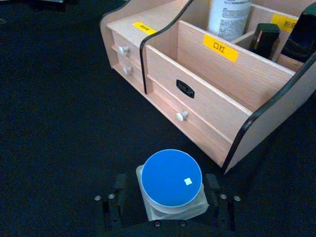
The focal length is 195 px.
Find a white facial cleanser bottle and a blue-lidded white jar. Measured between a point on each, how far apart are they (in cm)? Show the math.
White facial cleanser bottle: at (228, 17), depth ≈ 21.8 cm
Blue-lidded white jar: at (172, 178), depth ≈ 17.0 cm
Offset across the image ≈ 17.9 cm
Depth offset = 21.8 - 17.0 = 4.8 cm
Total distance = √(offset across the image² + depth offset²) = √(17.9² + 4.8²) = 18.5 cm
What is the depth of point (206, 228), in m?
0.102
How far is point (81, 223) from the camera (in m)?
0.202
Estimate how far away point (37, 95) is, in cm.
33.5
